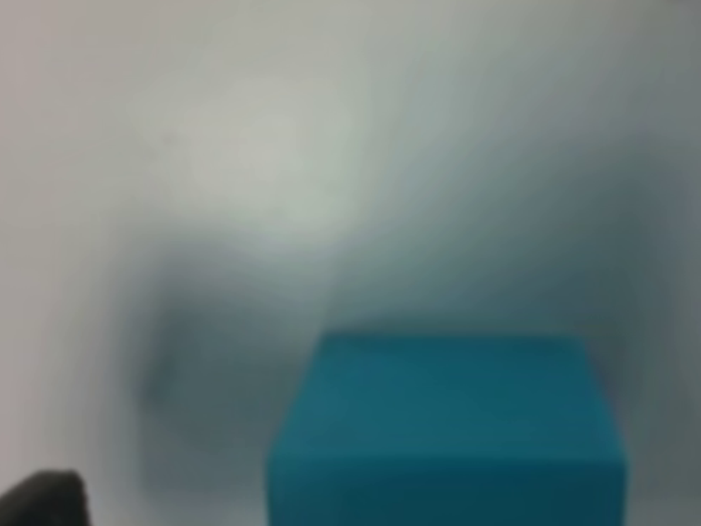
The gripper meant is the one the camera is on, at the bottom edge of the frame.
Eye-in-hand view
### How far must the fingertips go to be at the blue cube at [449, 472]? Answer in m. Tell me briefly.
It's 0.030 m.

